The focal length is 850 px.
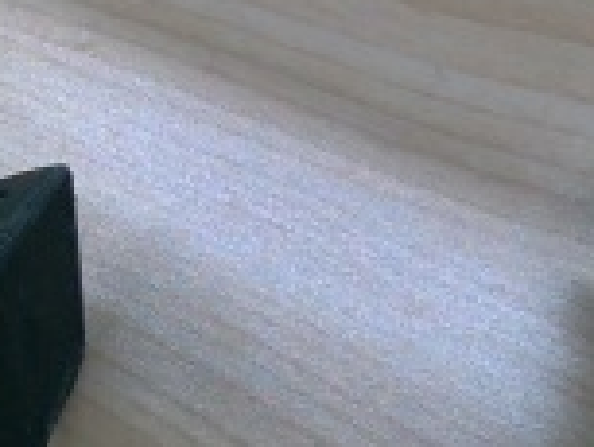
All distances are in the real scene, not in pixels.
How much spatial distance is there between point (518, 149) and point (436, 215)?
16 millimetres

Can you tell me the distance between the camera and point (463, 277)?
110 millimetres

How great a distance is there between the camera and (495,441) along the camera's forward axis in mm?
101

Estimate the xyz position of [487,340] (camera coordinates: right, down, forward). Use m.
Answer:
(0.024, 0.015, 0.106)

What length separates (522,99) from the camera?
0.123 meters

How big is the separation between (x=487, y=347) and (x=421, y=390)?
1.0 cm

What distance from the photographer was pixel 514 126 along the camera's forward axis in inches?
4.76

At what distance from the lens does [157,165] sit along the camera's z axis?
117 millimetres

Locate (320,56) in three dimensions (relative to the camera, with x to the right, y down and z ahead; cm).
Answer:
(0.4, -2.5, 12.6)

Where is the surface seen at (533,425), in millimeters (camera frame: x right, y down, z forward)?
(28, 24, 102)

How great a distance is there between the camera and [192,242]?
0.112 m

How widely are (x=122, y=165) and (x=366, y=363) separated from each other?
0.043 m

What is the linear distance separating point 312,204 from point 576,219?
0.117 feet

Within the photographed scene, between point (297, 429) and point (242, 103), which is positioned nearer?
point (297, 429)

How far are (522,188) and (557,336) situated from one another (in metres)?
0.021

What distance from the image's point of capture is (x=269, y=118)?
0.397ft

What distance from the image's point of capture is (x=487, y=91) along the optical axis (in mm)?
123

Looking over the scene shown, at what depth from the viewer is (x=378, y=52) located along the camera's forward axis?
0.126 m

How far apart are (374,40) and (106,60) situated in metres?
0.040

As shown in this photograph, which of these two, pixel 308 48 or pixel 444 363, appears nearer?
pixel 444 363
